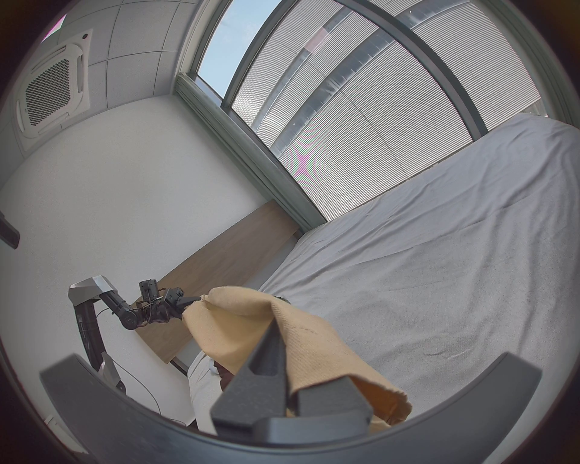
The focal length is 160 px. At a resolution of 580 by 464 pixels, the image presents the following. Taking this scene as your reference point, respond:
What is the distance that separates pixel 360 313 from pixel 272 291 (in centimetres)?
58.3

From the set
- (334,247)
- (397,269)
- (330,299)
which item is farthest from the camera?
(334,247)

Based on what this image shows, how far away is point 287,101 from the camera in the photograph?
106.8cm

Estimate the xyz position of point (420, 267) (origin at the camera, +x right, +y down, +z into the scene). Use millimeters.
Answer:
(325, 87, 310)

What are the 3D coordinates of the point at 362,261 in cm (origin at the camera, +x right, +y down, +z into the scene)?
(26.2, 10.3, 52.4)

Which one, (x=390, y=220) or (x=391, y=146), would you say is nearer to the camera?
(x=390, y=220)

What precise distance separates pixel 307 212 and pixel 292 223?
7.92 inches

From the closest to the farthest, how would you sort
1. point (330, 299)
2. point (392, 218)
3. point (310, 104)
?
point (330, 299), point (392, 218), point (310, 104)

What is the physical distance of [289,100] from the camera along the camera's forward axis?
3.466 feet

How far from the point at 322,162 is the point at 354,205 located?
45.2cm

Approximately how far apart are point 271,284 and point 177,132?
1734mm

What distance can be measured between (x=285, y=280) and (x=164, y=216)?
0.985 m

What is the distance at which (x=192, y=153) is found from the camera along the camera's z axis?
1.265 m

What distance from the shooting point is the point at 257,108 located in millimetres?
1239

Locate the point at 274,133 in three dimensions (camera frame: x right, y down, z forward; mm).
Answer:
(-138, -913, 1303)

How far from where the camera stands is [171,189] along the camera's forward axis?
1.055 metres

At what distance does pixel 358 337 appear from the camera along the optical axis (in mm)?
289

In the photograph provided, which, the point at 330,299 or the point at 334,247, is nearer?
the point at 330,299

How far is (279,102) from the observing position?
1107mm

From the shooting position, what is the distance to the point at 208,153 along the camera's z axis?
137.2 centimetres

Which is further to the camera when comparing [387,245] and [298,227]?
[298,227]

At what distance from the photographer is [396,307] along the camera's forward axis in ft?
0.925

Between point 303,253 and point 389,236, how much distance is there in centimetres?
62.1
